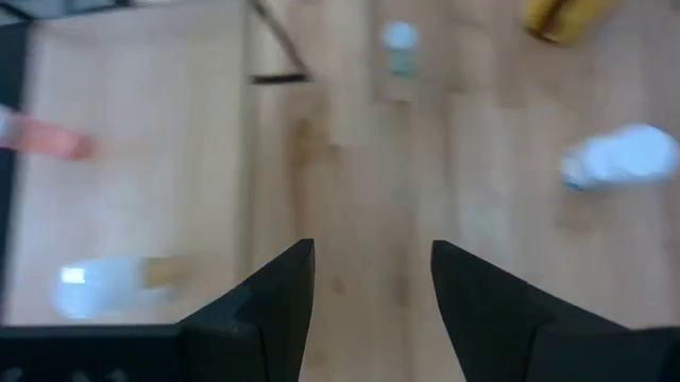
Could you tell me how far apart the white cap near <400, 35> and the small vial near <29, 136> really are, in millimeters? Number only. 301
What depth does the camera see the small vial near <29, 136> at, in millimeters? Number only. 231
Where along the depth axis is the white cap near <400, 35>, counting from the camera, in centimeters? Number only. 31.9
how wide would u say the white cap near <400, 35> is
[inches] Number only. 1.2
